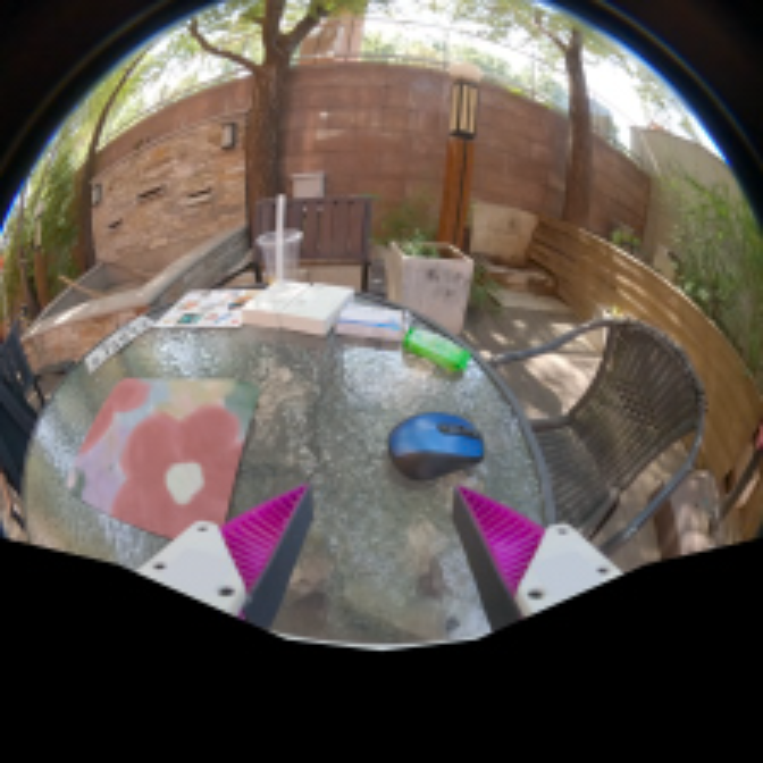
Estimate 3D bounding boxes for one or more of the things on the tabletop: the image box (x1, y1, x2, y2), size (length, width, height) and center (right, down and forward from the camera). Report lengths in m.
blue computer mouse: [388, 412, 484, 480], [0.085, 0.052, 0.030], [0.049, 0.061, 0.267] m

